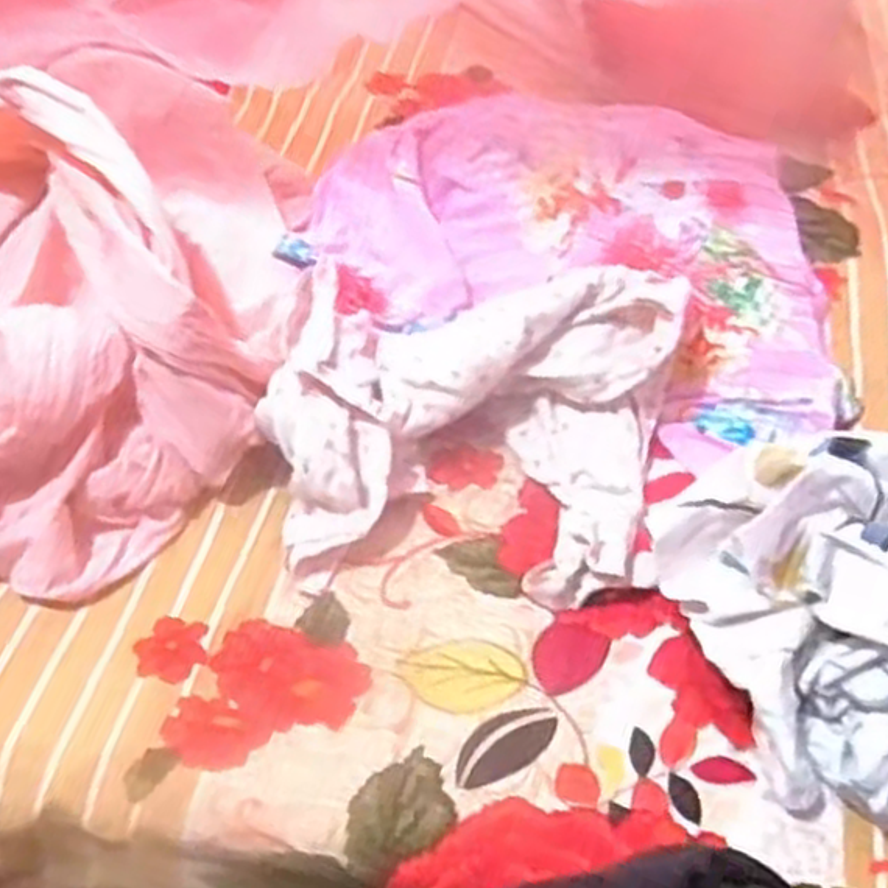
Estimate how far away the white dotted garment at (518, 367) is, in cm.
65.2
